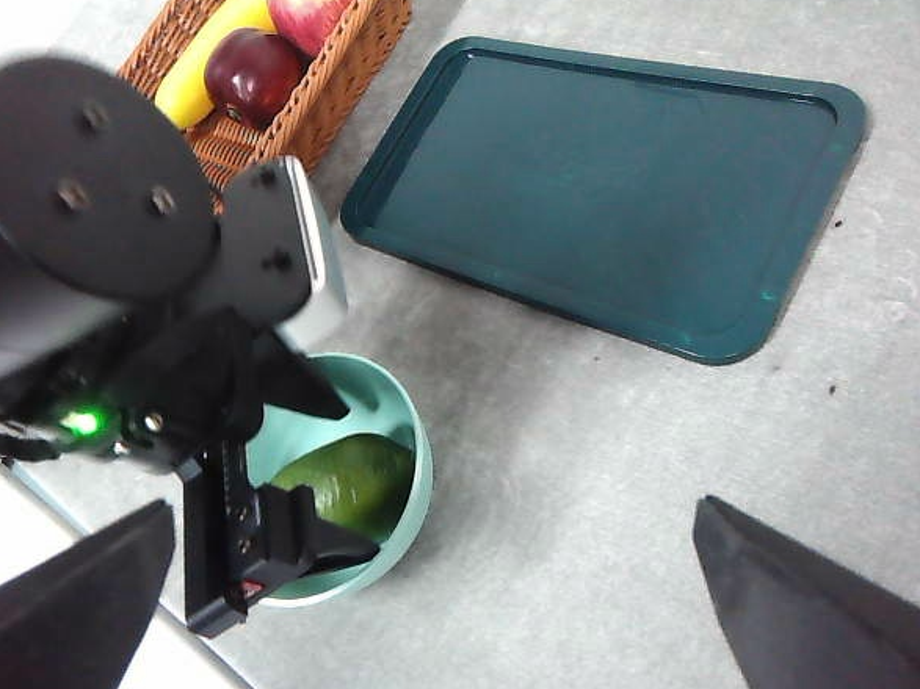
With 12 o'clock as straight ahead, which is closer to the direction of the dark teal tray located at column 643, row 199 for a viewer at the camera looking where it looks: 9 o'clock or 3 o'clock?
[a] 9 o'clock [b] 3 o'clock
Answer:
[b] 3 o'clock
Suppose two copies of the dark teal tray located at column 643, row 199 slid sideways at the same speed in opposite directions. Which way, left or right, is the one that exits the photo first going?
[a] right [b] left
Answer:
[a] right
